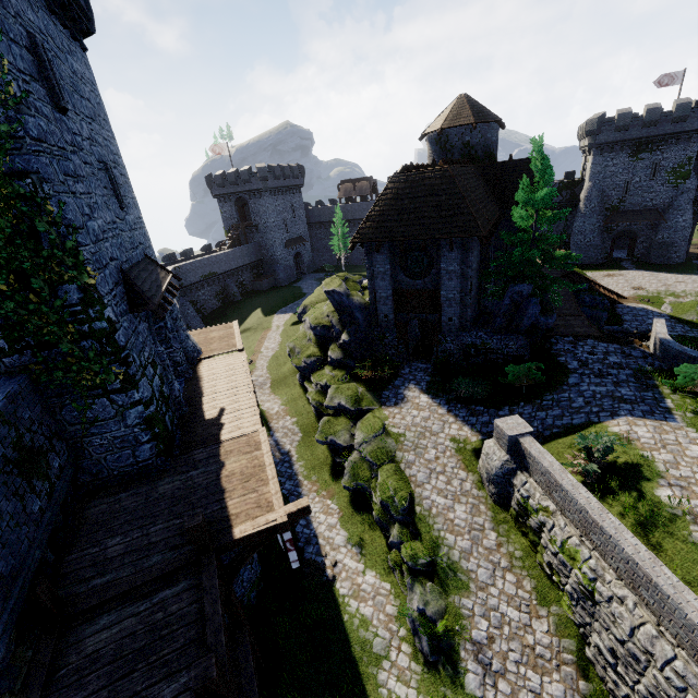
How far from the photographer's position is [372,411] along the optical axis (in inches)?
727

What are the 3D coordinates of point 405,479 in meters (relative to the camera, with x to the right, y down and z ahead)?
(2.38, 5.52, 14.79)

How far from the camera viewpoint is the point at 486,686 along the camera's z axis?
9.59m

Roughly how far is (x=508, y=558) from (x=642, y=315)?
22.3 meters

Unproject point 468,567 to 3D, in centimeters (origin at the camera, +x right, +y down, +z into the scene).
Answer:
(406, 743, 1186)

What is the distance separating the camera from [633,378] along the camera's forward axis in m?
14.9

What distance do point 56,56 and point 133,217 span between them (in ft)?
17.5

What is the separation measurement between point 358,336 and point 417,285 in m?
4.75

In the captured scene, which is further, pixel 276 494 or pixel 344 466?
pixel 344 466

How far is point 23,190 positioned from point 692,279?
168 ft

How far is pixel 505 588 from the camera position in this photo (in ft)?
37.1

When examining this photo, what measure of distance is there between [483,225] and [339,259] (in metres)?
50.5

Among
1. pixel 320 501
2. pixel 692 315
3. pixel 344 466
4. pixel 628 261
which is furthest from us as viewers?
pixel 628 261

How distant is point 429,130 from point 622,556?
96.0ft

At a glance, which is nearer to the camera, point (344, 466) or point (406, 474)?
point (406, 474)

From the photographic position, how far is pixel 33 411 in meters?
8.44

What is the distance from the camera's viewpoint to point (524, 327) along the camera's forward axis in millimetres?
17781

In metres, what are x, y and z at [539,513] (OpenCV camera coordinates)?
(6.18, 5.33, 11.33)

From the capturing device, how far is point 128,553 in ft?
27.1

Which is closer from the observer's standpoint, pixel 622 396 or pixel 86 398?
pixel 86 398

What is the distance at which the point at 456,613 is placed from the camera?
11.0 meters

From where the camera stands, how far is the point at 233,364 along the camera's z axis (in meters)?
17.3

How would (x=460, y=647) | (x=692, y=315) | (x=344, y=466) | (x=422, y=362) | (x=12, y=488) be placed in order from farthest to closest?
(x=692, y=315) → (x=422, y=362) → (x=344, y=466) → (x=460, y=647) → (x=12, y=488)
